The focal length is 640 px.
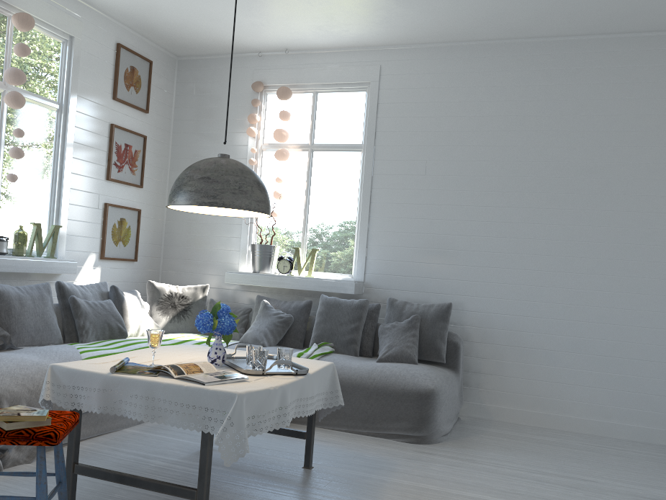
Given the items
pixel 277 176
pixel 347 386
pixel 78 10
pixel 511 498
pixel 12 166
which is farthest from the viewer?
pixel 277 176

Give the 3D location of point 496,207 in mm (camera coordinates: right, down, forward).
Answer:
(1594, -417, 6231)

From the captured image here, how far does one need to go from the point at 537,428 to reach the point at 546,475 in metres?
1.53

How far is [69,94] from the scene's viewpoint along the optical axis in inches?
239

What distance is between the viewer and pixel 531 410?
6.00 meters

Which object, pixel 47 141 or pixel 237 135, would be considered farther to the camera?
pixel 237 135

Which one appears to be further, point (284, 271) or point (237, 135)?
point (237, 135)

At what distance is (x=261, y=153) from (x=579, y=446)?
173 inches

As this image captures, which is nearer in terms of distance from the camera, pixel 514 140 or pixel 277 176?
pixel 514 140

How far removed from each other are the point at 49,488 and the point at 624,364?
4783 millimetres

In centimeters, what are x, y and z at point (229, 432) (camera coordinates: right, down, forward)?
(-45, 80, 276)

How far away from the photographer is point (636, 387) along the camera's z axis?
5.69 meters

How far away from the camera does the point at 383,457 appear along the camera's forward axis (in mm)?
4526

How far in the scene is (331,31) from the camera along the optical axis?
253 inches

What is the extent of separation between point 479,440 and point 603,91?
133 inches

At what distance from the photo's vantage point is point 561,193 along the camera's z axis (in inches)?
237

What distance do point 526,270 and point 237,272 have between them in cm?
298

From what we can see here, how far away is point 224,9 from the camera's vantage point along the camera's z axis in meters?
6.09

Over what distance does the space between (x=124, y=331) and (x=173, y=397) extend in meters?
3.00

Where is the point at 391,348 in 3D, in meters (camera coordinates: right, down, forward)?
(0.52, 0.87, 5.64)

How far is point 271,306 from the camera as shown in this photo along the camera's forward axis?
6.38m

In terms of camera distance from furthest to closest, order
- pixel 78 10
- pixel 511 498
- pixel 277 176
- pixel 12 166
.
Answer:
pixel 277 176 → pixel 78 10 → pixel 12 166 → pixel 511 498

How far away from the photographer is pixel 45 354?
462 centimetres
